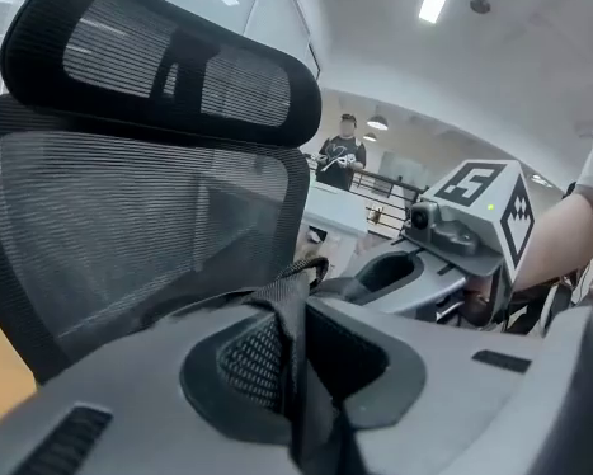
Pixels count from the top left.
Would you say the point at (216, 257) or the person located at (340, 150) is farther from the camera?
person located at (340, 150)

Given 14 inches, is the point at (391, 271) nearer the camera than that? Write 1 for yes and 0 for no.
1

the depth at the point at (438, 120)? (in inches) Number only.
84.7

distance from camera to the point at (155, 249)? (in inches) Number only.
8.7

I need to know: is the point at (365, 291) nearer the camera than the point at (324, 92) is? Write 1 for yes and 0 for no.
1

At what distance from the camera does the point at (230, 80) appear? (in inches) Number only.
7.2

